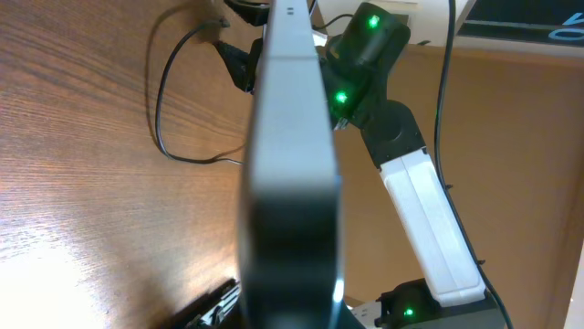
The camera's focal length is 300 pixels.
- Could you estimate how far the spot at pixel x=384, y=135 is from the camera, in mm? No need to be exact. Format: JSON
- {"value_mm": 323}
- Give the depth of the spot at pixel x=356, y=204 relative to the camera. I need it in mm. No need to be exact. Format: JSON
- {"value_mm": 947}
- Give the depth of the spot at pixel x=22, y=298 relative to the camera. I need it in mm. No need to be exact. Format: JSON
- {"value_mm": 248}
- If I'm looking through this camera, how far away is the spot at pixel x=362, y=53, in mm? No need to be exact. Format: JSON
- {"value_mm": 324}
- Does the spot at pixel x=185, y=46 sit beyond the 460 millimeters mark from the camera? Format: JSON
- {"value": false}
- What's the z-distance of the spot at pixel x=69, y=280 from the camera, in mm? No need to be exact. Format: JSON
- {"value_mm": 285}
